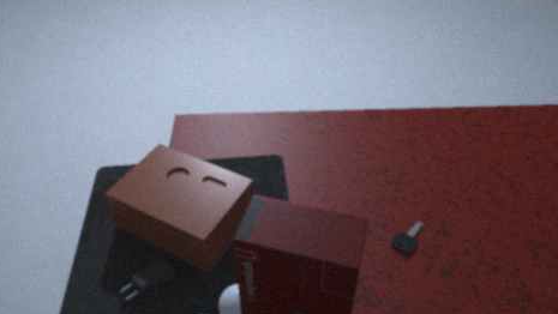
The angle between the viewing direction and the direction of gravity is 47°.
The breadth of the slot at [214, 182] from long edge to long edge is 1.4 centimeters.
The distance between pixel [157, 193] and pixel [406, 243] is 30.9 centimeters.
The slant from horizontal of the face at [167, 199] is 0°.
